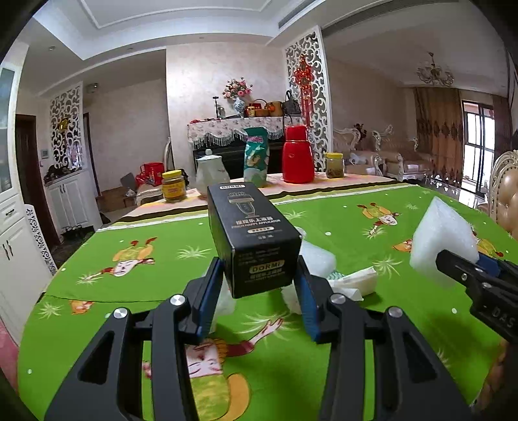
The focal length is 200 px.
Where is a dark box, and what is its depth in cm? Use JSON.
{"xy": [258, 244], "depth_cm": 9.4}
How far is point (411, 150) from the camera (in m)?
3.73
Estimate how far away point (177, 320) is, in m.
0.07
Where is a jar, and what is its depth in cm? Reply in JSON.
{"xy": [173, 183], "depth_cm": 68.2}
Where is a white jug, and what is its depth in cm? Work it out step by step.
Pixel: (211, 171)
Opposite edges: (196, 180), (222, 162)
Span in the image = √((222 - 196)² + (180 - 162)²) = 32 px
Actual span ≈ 11.0 cm
Distance from the camera = focal length · actual span / span in the image = 200 · 11.0 / 32 = 68.8 cm
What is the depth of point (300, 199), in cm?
59.4
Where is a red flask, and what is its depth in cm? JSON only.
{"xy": [297, 155], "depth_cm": 76.5}
